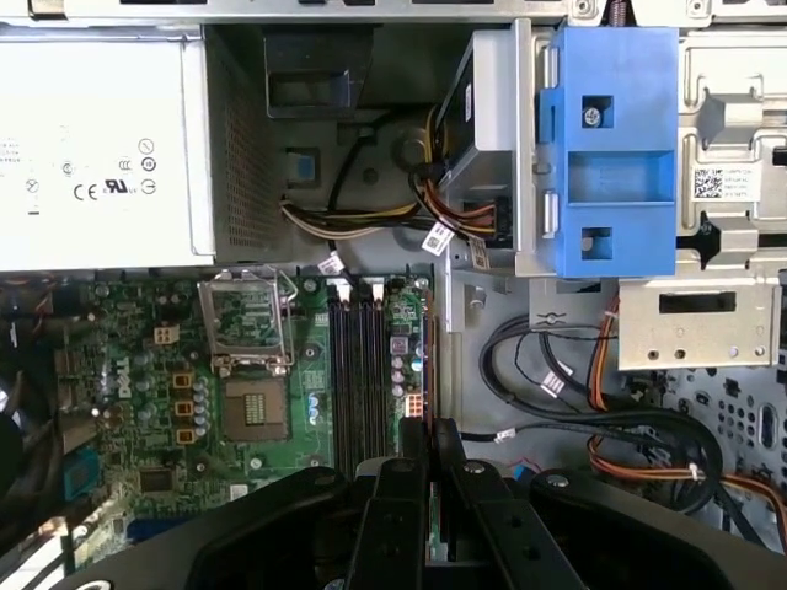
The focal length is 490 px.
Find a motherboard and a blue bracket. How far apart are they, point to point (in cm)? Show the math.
Motherboard: pixel (225, 393), depth: about 31.5 cm
Blue bracket: pixel (608, 119), depth: about 16.2 cm
Offset in the image plane: about 21.8 cm
Depth offset = 31.5 - 16.2 = 15.3 cm
Total distance = sqrt(offset in the image plane^2 + depth offset^2) = sqrt(21.8^2 + 15.3^2) = 26.6 cm
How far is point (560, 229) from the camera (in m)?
0.165
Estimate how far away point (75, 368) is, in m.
0.311
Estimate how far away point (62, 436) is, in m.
0.269
